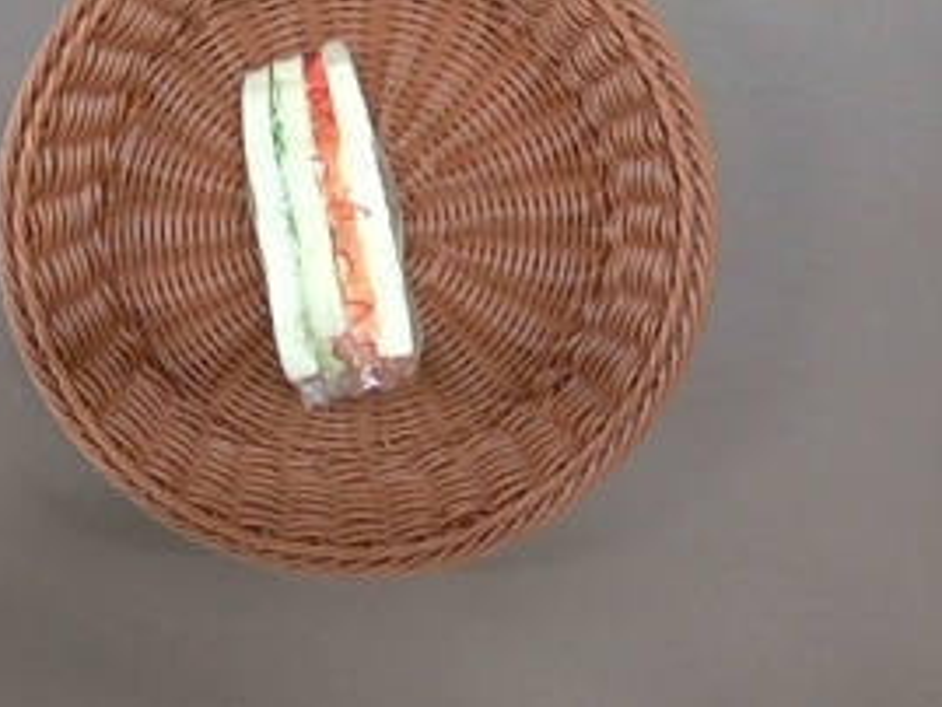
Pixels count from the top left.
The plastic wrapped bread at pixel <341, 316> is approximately 51 mm in width.
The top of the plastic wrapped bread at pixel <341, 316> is 132 mm above the table.
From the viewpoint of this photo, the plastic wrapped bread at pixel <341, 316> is 491 mm away.
